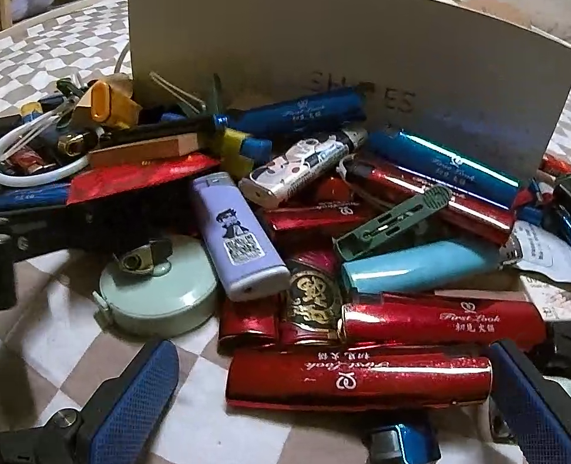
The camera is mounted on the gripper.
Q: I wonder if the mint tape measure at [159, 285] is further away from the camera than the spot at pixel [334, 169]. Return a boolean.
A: false
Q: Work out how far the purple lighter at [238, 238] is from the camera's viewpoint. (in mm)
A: approximately 138 millimetres
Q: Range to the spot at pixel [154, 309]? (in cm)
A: approximately 11.9 centimetres
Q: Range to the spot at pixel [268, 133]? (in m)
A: approximately 0.199 metres
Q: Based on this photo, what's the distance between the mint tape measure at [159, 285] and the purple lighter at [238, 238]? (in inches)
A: approximately 1.4 inches
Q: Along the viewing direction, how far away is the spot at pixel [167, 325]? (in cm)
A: approximately 12.0 centimetres
